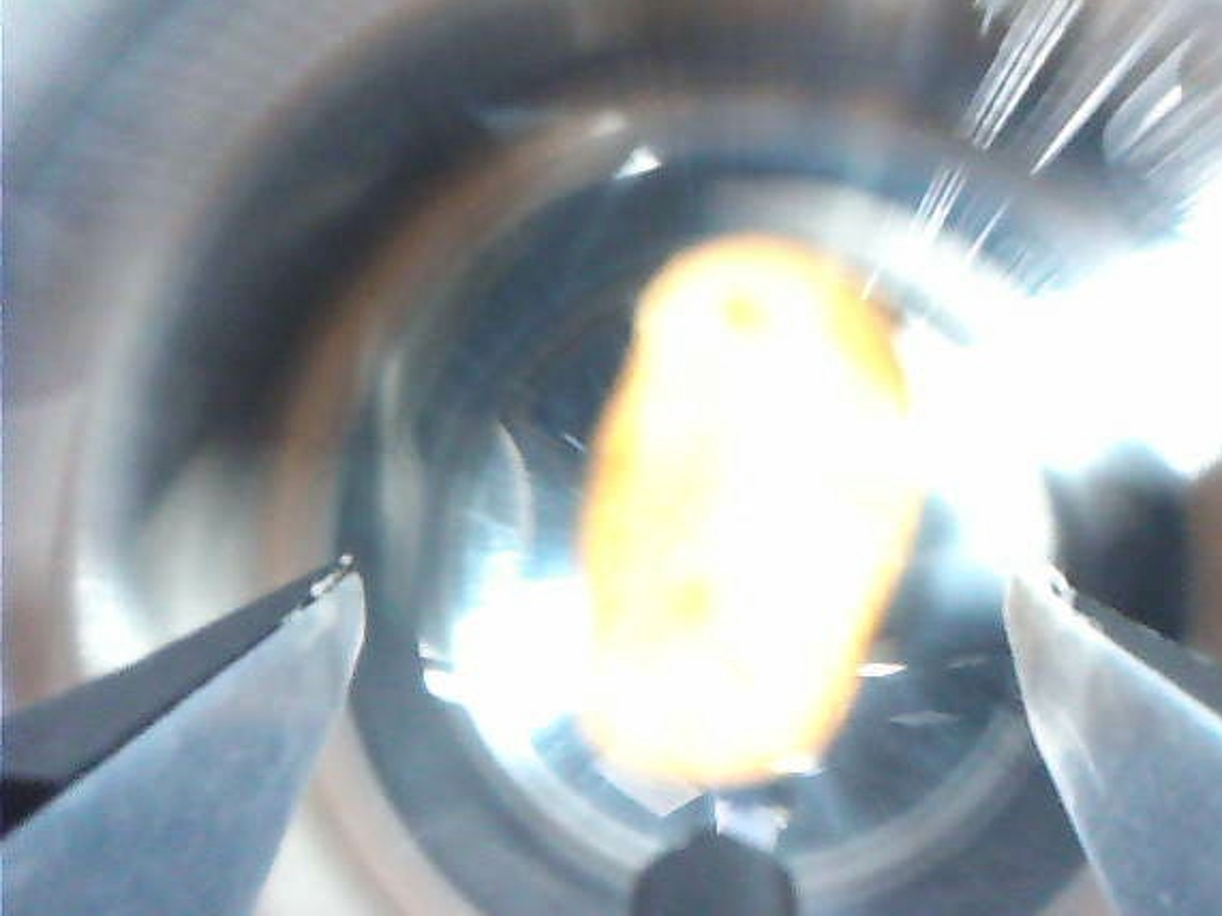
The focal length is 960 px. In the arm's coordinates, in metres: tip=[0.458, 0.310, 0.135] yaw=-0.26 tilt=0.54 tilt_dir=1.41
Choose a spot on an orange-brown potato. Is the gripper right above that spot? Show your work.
Orange-brown potato: at (739, 533)
Where the gripper would land: (707, 581)
Error right in the image ≈ 0.005 m
Error up in the image ≈ 0.008 m
Image right, in the arm's axes = (cos(yaw), sin(yaw)) = (cos(-0.26), sin(-0.26)) = (0.966, -0.257)
Image up, in the arm's axes = (-sin(yaw), cos(yaw)) = (0.257, 0.966)
Move = error right * image right + error up * image up = 0.005 * (0.966, -0.257) + 0.008 * (0.257, 0.966) = (0.007, 0.006) m
New position = tip + move = (0.458, 0.310) + (0.007, 0.006) = (0.465, 0.316) m
Length of the move = sqrt(0.007^2 + 0.006^2) = 0.009 m
Lined up (within 0.02 m)? 0.009 < 0.02, so yes
